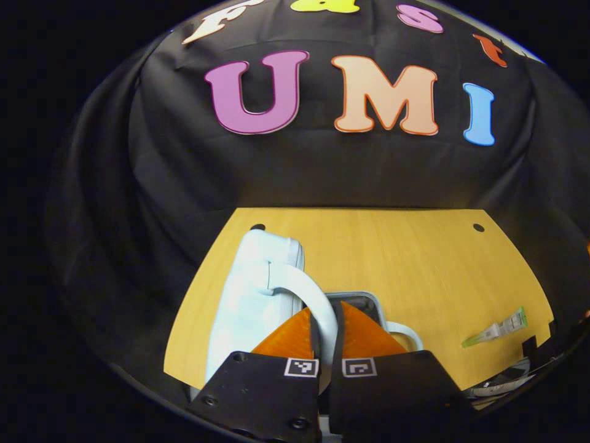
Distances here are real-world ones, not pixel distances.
Prompt: Pixel (271,352) to pixel (172,301), how far? Roughly is fine.
Response: Roughly 617mm

Prompt: What's the distance to pixel (295,368) from the camera position? Roughly is fine.
Response: Roughly 61mm

Prompt: how far away is pixel (172,301) from the camera in this shot
Roughly is fine.
Response: Roughly 498mm

Prompt: Quick one: depth of pixel (238,359)? Roughly is fine.
Response: Roughly 67mm

Prompt: Compute the depth of pixel (271,352) in camera coordinates. Roughly is fine.
Response: Roughly 77mm

